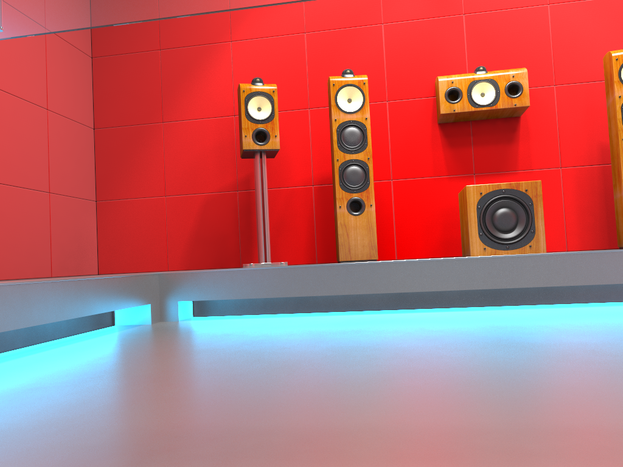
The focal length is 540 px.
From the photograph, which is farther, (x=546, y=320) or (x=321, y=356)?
(x=546, y=320)

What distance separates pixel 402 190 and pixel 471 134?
543 millimetres

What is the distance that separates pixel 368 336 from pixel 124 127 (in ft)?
8.42

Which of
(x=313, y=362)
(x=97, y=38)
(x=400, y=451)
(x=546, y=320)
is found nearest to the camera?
(x=400, y=451)

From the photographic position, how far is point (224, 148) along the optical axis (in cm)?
355

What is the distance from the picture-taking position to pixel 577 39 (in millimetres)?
3234

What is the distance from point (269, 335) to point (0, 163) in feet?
5.95

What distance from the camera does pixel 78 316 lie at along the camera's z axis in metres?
2.05

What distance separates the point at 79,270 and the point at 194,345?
1917 mm

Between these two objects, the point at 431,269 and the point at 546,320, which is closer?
the point at 546,320

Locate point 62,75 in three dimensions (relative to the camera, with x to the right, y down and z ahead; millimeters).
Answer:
(-1562, -994, 3383)

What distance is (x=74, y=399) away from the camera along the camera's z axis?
1.15 m

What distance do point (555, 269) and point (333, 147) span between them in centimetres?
126

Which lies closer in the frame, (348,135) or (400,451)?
(400,451)

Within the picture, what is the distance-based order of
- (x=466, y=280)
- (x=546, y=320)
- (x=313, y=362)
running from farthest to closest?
1. (x=466, y=280)
2. (x=546, y=320)
3. (x=313, y=362)

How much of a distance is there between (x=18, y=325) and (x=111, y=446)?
1.09 m

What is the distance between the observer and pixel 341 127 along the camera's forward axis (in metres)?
2.87

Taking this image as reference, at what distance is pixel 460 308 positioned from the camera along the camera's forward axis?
266 cm

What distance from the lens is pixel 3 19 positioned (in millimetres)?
434

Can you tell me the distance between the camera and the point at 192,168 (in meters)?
3.58

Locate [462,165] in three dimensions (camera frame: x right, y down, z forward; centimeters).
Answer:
(93, -42, 331)

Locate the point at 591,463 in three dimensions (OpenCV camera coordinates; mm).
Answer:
(348, 286, 671)

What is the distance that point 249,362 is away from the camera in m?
1.48
